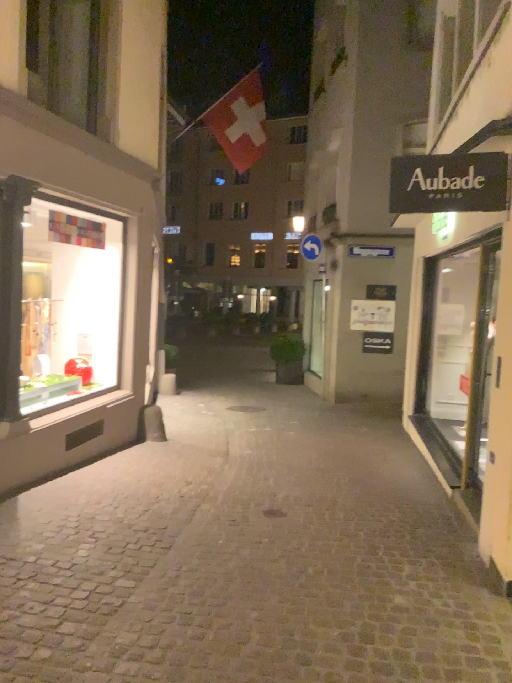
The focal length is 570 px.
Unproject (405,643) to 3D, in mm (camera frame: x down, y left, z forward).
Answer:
(1495, -728, 2764)

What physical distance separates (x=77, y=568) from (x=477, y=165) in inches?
139

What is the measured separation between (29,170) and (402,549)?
3.98m

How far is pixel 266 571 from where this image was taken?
11.6ft

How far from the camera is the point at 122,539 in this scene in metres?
3.92

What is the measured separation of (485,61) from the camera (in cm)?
438

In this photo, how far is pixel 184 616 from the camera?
295 centimetres

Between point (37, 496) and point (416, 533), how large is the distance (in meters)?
3.00

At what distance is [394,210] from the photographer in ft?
12.4

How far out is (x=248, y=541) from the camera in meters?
4.00

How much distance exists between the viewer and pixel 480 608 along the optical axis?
3125 mm

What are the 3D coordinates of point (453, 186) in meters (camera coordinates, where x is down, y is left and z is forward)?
(-0.94, -1.27, 3.65)

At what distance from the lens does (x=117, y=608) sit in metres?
3.00

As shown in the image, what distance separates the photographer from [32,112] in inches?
177

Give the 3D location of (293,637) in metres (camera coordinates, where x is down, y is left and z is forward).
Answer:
(1.48, -0.19, 2.78)
